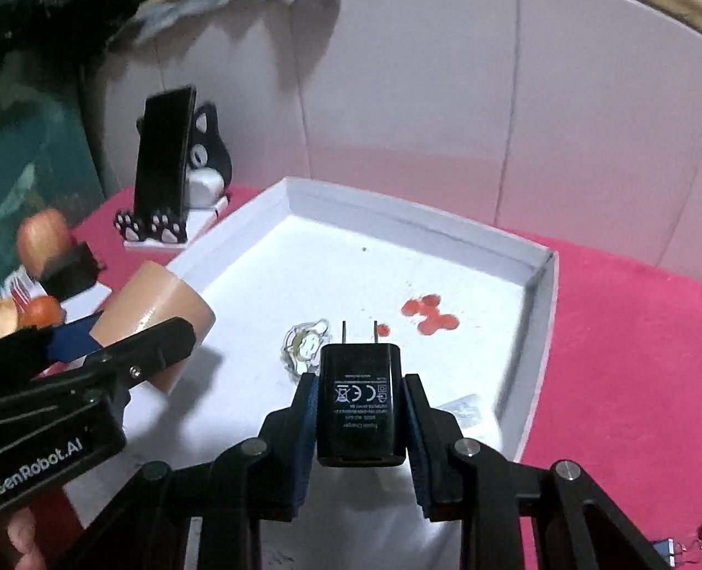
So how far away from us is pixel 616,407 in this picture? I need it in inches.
6.4in
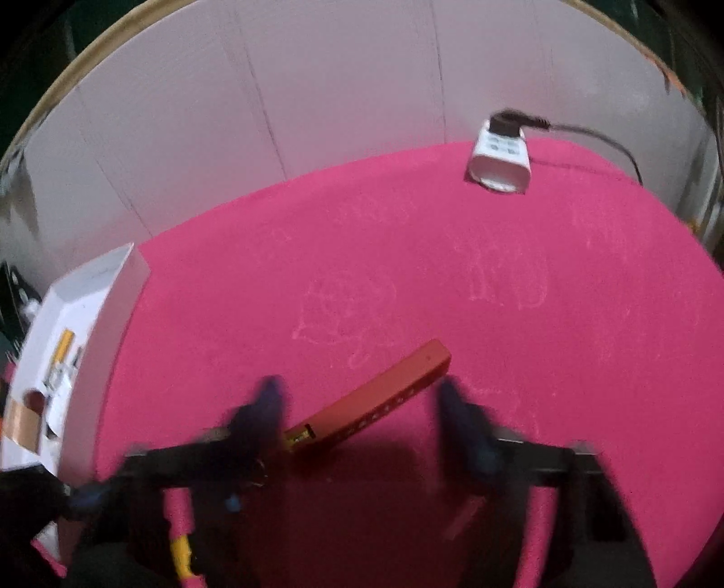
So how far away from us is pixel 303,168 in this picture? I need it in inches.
11.1in
